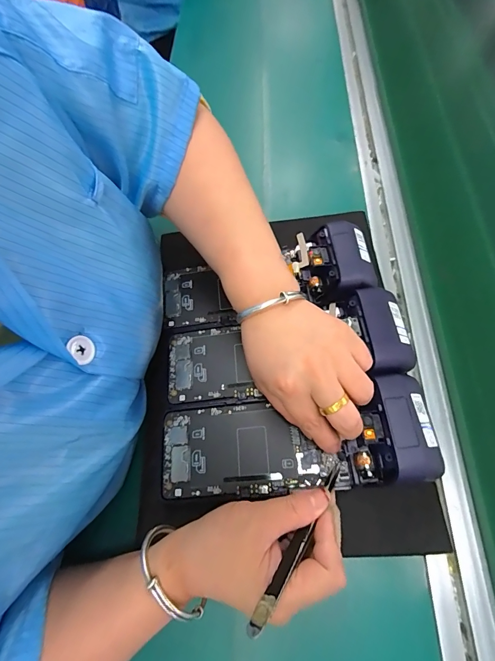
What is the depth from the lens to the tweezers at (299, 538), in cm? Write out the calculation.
Edges: (339, 461), (251, 637)
Actual size across the view ≈ 13.4 cm
Apparent size = √((339 - 251)² + (637 - 461)²) = 197 px
Focal length ≈ 350 px
Depth = focal length · actual size / apparent size = 350 · 13.4 / 197 = 23.8 cm
